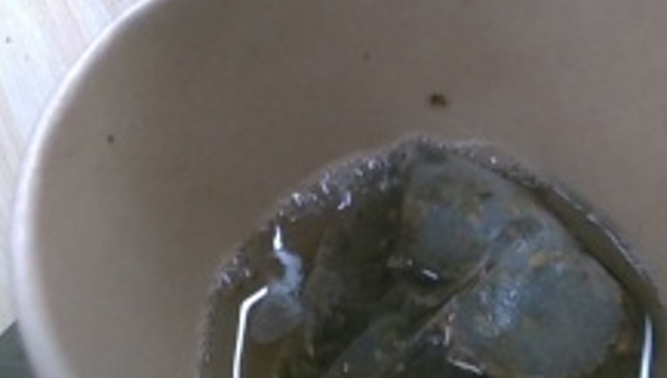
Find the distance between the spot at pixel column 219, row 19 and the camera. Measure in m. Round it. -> 0.07 m
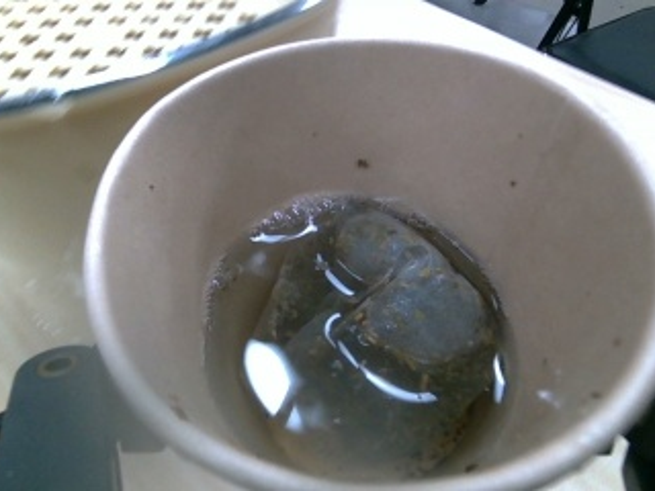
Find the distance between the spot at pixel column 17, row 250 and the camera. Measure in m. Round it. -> 0.21 m
